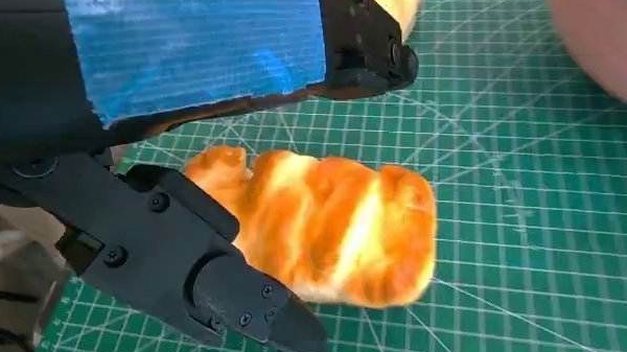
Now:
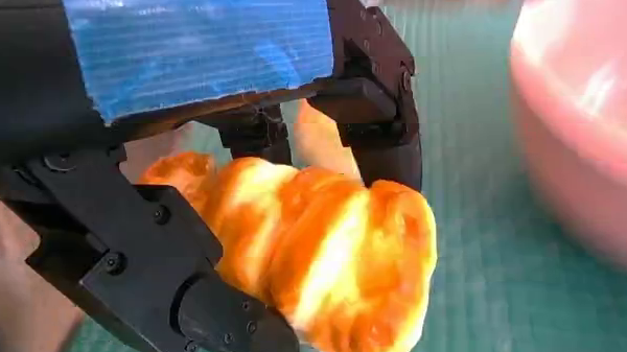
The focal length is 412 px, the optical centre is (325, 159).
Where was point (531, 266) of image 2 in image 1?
[557, 137]
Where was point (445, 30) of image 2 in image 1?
out of view
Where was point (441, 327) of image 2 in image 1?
[459, 200]
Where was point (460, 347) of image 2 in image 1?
[479, 218]
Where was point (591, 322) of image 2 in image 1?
[620, 189]
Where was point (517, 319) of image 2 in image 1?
[540, 189]
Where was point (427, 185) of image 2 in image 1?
[445, 60]
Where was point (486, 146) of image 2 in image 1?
[511, 16]
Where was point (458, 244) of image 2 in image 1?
[478, 119]
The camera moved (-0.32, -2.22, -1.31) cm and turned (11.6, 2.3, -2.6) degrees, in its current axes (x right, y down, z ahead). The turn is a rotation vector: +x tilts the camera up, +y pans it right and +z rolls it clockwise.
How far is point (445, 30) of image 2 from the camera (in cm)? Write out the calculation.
In image 1: out of view, so can't triangulate
Estimated depth ≈ 39.5 cm
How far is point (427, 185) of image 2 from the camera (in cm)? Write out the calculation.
In image 1: (445, 60)
Lens distortion: small
With the camera's turn undone = (445, 60) rotated by (-11.6, -2.3, 2.6) degrees = (427, 151)
Parallax in y = 151 − 185 = -34 px
Pixels from centre = 151 − 159 = -8 px
Depth = (focal length × move down − pixels from centre × move ahead) ÷ parallax = (412 × (-2.22) − (-8) × (-1.31)) ÷ (-34) = (-914.64 − 10.48) ÷ (-34) = -925.12 ÷ (-34) = 27.2 cm
